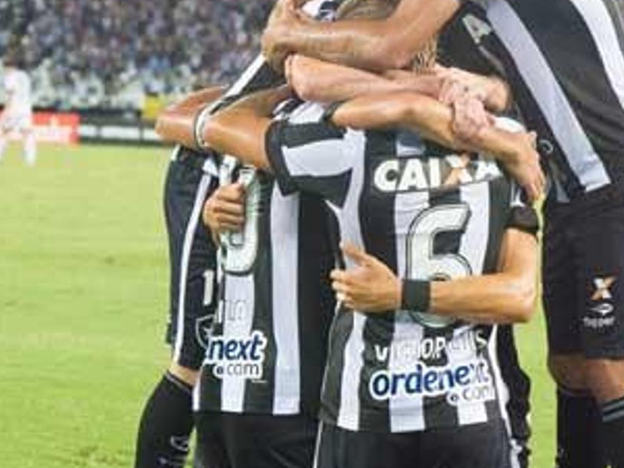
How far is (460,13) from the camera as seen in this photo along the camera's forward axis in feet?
23.7

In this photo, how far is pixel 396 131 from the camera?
22.0 ft

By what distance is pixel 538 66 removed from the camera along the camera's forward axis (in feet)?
24.3

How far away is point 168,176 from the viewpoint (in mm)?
8236

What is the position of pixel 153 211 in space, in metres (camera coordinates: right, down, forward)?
(-1.98, -0.28, 31.64)

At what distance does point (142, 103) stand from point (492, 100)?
209ft

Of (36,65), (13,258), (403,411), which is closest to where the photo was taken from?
(403,411)

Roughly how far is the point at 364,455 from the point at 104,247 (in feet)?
59.0

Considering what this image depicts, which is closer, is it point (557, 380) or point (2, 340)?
point (557, 380)

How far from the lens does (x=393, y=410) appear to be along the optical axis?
673 cm

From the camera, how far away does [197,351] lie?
7.91 metres

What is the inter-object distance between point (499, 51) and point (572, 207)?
0.51 m

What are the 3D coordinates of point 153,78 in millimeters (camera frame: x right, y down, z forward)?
(-4512, -4452, 72099)

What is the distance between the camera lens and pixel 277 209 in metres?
7.26

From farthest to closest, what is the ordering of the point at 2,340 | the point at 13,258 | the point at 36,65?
the point at 36,65 → the point at 13,258 → the point at 2,340

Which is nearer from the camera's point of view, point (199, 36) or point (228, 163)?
point (228, 163)

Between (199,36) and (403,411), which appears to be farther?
(199,36)

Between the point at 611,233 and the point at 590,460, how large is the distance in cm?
86

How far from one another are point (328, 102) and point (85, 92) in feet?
215

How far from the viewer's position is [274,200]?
7.26 metres

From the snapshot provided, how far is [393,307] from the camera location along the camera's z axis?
6627 mm

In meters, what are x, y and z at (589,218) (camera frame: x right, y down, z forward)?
(0.82, -0.05, 7.45)

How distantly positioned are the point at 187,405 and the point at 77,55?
66.5 meters
